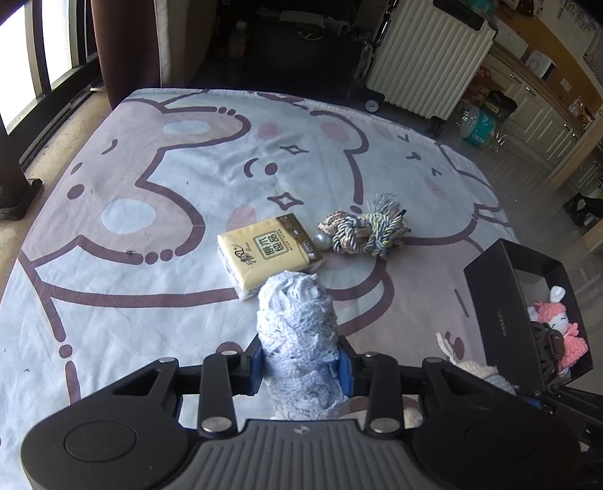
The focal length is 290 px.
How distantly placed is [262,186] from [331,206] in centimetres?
7.9

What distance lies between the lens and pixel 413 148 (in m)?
0.459

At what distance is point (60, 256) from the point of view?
20.7 centimetres

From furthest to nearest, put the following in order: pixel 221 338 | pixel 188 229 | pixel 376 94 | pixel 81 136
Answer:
pixel 376 94 → pixel 81 136 → pixel 188 229 → pixel 221 338

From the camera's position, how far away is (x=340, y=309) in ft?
0.791

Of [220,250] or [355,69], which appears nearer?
[220,250]

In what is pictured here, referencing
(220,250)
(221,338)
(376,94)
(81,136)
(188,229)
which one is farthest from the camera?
(376,94)

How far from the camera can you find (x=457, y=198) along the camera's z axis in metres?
0.410

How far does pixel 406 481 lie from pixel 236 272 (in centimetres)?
19.1

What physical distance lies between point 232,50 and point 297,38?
7.61 inches

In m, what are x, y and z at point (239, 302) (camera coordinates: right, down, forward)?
(-0.050, 0.046, 0.224)

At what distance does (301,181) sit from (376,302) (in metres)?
0.162

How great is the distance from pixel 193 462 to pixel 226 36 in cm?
98.7

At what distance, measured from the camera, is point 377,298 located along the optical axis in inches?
10.15

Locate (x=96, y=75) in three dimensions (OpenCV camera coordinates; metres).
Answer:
(-0.423, -0.372, 0.401)

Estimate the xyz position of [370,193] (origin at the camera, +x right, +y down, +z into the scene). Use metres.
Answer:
(0.086, -0.065, 0.347)

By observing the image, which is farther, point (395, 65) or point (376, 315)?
point (395, 65)

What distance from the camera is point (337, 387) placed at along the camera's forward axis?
119mm

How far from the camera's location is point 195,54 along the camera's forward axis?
0.589 m

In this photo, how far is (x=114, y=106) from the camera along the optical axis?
0.405 metres

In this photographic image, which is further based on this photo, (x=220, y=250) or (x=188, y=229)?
(x=188, y=229)

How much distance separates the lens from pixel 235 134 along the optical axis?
1.175ft

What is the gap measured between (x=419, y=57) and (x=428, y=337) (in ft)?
2.985
